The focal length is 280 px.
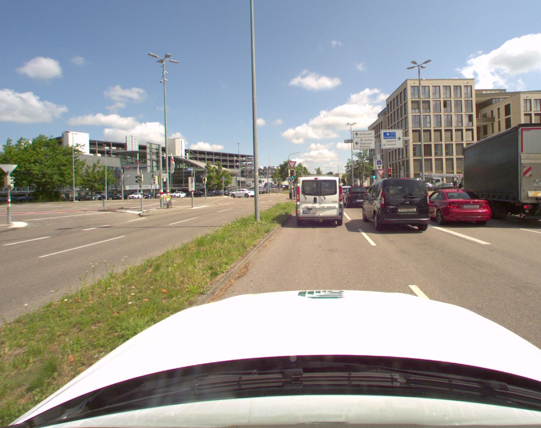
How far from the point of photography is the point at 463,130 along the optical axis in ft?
197

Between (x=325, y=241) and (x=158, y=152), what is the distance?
25.9m

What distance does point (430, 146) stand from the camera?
202 ft

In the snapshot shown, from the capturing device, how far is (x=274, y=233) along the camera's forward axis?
961 centimetres

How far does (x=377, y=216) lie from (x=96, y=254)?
26.6 ft

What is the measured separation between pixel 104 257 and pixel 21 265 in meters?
1.62

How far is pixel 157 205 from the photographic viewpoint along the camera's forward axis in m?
36.2

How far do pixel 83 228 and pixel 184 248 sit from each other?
10295 mm

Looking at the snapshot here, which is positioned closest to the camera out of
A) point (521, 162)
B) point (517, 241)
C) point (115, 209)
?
point (517, 241)

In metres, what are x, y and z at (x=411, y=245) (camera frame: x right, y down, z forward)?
(3.61, 0.81, 6.80)

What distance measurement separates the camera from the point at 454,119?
197 feet

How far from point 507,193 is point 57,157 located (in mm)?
70077

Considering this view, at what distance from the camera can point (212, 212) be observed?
2025 centimetres

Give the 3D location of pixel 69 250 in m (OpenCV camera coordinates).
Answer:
(-5.47, 0.93, 9.12)

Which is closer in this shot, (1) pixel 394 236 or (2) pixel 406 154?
(1) pixel 394 236

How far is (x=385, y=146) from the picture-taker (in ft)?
80.6

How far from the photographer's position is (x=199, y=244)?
7531mm

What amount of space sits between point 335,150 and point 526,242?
66.5ft

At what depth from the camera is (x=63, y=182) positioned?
5949cm

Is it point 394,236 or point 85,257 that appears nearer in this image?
point 85,257

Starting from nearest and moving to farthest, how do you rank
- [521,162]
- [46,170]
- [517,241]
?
[517,241] < [521,162] < [46,170]

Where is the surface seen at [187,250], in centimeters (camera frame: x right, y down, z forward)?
(-177, 76, 683)
